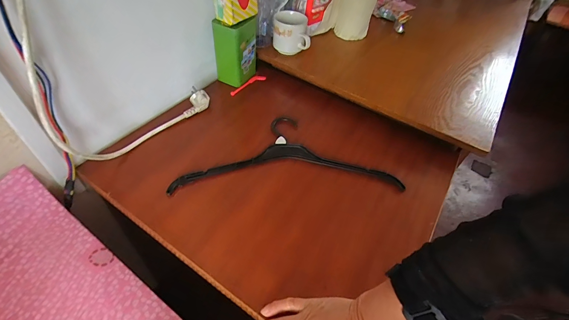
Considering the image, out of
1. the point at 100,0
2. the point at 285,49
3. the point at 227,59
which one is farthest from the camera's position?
the point at 285,49

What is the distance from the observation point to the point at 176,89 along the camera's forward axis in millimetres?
639

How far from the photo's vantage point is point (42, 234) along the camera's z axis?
447 mm

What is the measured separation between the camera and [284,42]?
68.7 centimetres

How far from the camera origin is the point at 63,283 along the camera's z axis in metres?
0.404

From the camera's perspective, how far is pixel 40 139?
1.417ft

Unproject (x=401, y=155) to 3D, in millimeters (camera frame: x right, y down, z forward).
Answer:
(243, -8, 603)

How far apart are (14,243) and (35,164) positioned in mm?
119

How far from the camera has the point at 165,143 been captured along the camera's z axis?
0.556 meters

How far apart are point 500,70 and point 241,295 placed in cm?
79.2

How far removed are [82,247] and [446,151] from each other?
26.97 inches

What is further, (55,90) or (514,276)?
(55,90)

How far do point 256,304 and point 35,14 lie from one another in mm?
464

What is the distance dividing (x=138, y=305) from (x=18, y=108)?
31.2 cm

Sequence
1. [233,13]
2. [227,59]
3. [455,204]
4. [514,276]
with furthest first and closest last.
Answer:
[455,204] > [227,59] > [233,13] > [514,276]

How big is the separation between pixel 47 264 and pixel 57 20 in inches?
13.54

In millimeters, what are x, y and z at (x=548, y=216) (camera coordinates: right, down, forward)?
(213, 46, 234)

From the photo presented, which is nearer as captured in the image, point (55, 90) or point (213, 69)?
point (55, 90)

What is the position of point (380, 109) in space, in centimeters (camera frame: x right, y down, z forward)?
(20.1, -10.7, 60.8)

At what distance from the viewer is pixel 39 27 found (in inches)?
14.87

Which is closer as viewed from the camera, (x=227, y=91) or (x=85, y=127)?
(x=85, y=127)

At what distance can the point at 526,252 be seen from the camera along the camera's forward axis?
0.242 metres

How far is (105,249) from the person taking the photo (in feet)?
1.462
